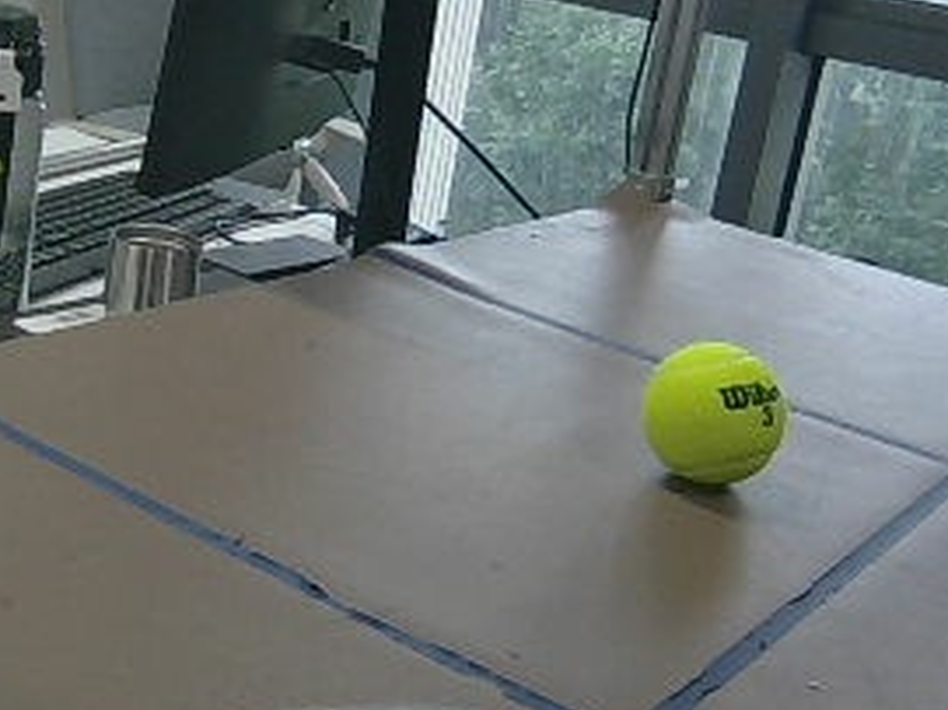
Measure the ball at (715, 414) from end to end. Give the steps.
Real size ≈ 6.6 cm
Opposite edges: (641, 414), (785, 414)
Apparent size = 785 − 641 = 144 px
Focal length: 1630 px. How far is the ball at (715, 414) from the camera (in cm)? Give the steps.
Depth = focal length × real size ÷ apparent size = 1630 × 6.6 ÷ 144 = 74.7 cm
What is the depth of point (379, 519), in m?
0.695
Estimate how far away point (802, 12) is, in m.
2.684
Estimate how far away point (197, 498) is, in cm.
68.8
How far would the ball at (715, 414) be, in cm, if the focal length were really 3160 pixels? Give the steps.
Depth = focal length × real size ÷ apparent size = 3160 × 6.6 ÷ 144 = 144.8 cm
